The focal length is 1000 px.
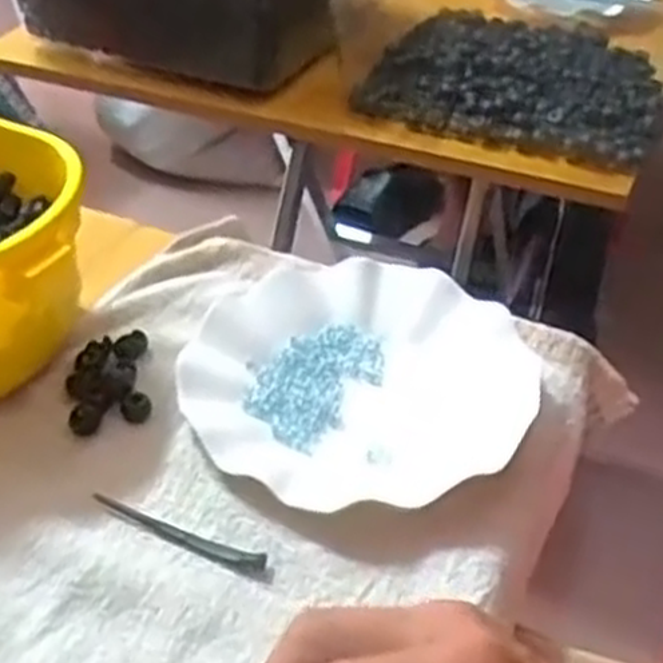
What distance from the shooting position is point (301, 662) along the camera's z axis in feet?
1.090

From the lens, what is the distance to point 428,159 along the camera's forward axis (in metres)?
0.795

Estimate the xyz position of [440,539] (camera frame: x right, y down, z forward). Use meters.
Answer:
(0.050, 0.094, 0.466)

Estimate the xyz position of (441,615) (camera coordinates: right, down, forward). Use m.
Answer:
(0.036, 0.091, 0.332)

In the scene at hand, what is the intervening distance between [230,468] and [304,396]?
2.57 inches

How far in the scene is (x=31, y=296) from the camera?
491 mm

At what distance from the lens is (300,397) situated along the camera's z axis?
53.6cm

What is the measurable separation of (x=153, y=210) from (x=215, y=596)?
1341 millimetres

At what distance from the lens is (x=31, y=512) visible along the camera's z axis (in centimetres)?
49.0

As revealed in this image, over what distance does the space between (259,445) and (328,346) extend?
0.084m

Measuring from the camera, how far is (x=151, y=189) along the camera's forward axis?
5.610ft

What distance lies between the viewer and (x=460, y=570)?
459 millimetres

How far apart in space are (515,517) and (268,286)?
0.669 ft

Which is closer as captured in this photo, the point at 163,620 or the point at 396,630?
the point at 396,630

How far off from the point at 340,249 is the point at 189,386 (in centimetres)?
95.1

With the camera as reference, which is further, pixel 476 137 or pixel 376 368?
pixel 476 137

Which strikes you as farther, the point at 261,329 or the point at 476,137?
the point at 476,137

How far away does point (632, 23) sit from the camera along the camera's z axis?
0.978 m

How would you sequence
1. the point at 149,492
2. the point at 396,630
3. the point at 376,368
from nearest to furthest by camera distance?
the point at 396,630 < the point at 149,492 < the point at 376,368

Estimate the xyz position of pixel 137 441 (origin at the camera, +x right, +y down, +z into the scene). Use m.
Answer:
(-0.098, 0.055, 0.522)

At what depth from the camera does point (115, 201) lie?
171.9 cm

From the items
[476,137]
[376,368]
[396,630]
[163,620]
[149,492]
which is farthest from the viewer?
[476,137]

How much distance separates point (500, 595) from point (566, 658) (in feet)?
0.180
